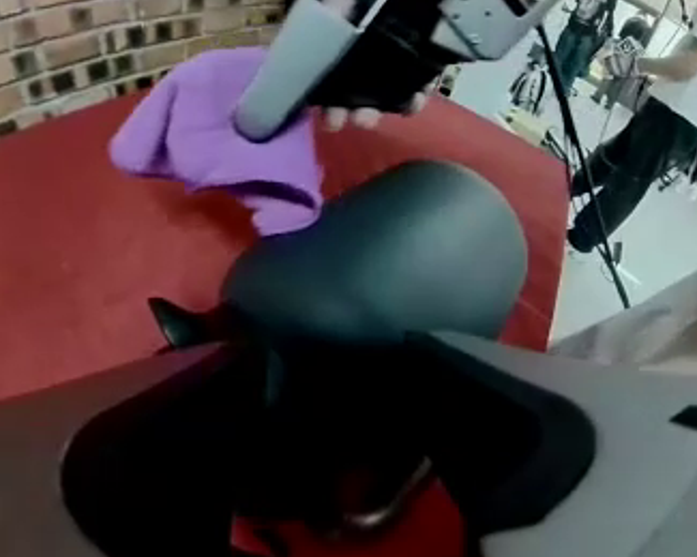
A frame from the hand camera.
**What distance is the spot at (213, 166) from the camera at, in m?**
Looking through the camera, the spot at (213, 166) is about 0.144 meters away.

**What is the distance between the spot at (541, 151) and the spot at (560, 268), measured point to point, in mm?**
The spot at (541, 151) and the spot at (560, 268) sit about 320 millimeters from each other.

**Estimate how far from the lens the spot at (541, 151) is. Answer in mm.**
The spot at (541, 151) has a depth from the camera of 551 millimeters.

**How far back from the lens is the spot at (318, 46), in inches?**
The camera is separated from the spot at (318, 46) by 4.5 inches.

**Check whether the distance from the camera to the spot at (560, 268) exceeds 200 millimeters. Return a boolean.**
true

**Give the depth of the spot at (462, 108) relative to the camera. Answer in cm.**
Looking through the camera, the spot at (462, 108) is about 57.0 centimeters away.

